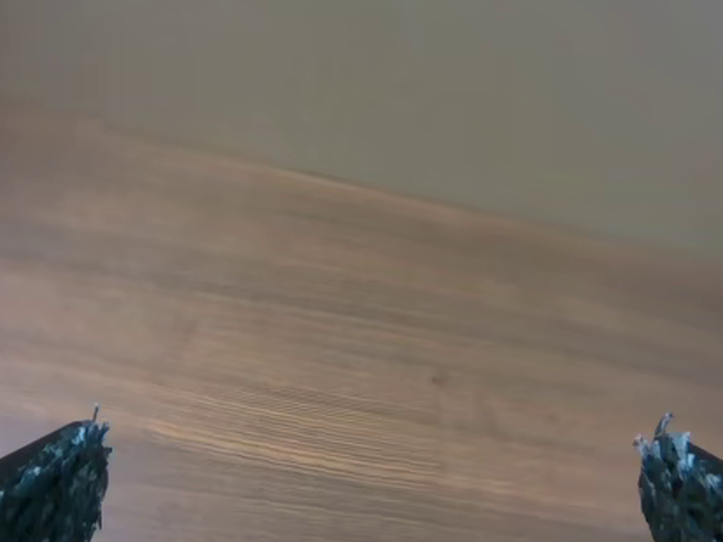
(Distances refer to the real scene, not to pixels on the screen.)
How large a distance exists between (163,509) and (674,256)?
0.618 meters

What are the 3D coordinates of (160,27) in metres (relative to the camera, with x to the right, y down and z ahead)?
(-0.196, -0.238, 0.552)

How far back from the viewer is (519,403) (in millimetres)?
382

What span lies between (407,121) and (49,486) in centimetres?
55.0

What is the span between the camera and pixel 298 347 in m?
0.379

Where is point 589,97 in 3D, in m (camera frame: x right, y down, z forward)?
(0.232, -0.178, 0.565)

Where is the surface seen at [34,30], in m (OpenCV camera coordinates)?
(-0.321, -0.237, 0.560)

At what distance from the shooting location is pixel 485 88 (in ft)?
1.859

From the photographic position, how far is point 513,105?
0.575m

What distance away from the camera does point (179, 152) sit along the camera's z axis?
1.925ft

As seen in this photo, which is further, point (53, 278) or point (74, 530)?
point (53, 278)

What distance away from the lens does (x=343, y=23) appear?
54.2 centimetres

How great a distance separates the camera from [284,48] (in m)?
0.557

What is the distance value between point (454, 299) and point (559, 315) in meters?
0.098

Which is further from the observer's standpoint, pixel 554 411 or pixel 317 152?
pixel 317 152

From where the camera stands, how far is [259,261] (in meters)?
0.453

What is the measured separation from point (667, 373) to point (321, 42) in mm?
434

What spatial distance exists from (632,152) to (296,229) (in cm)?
36.9

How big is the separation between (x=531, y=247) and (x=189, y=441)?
41.5 cm

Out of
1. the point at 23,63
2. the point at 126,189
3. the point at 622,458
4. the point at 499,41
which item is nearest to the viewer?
the point at 622,458

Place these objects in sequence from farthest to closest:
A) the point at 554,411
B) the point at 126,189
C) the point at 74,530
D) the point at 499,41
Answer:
1. the point at 499,41
2. the point at 126,189
3. the point at 554,411
4. the point at 74,530

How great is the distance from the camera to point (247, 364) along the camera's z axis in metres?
0.355

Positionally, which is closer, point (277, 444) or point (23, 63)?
point (277, 444)
